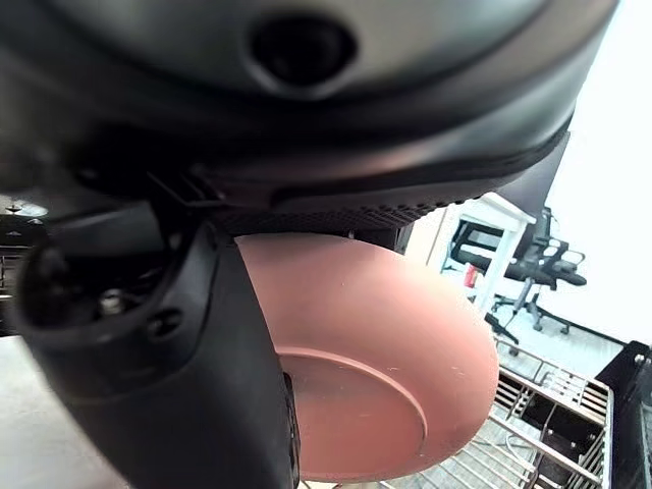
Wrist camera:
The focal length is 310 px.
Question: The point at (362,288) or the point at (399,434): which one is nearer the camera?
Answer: The point at (362,288)

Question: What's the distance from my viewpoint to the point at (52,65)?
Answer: 4.0 cm

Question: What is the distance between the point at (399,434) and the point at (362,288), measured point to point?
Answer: 7.2 cm

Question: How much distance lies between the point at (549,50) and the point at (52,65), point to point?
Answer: 7.0 cm

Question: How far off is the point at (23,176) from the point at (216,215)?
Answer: 3.1 cm

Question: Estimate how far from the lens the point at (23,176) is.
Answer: 5.1 cm

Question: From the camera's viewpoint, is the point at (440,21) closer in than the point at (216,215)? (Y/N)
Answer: Y

